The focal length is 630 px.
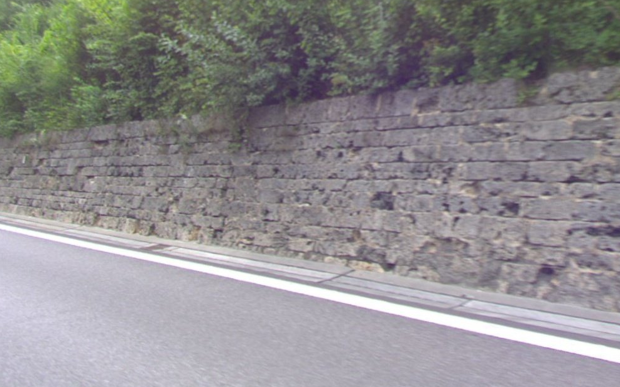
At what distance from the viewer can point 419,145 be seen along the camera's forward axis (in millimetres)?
7480

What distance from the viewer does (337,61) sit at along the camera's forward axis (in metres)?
9.59

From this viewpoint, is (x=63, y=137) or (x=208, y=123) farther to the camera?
(x=63, y=137)

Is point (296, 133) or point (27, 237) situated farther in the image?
point (27, 237)

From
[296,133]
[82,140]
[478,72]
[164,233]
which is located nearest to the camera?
[478,72]

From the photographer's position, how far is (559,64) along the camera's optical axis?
252 inches

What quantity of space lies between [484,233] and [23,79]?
16.6 meters

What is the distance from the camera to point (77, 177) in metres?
16.1

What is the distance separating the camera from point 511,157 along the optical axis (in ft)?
21.2

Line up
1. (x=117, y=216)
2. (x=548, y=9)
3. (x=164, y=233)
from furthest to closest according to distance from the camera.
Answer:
(x=117, y=216) → (x=164, y=233) → (x=548, y=9)

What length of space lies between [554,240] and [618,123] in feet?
4.15

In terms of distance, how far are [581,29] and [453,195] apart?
2.31 m

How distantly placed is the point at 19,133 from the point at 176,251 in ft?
41.4

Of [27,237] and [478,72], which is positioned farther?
[27,237]

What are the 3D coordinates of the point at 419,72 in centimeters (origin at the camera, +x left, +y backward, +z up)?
(-145, -807, 155)

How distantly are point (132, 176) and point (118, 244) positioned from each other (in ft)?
6.00

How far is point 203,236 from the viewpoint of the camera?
10887 millimetres

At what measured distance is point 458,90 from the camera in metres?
7.25

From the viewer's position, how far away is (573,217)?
19.0 feet

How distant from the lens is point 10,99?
21.7m

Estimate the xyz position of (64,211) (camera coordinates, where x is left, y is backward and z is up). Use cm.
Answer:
(571, -1603, -38)

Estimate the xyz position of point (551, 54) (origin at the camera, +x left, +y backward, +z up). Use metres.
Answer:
(-3.16, -7.77, 1.78)

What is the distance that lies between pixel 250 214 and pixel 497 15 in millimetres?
4776
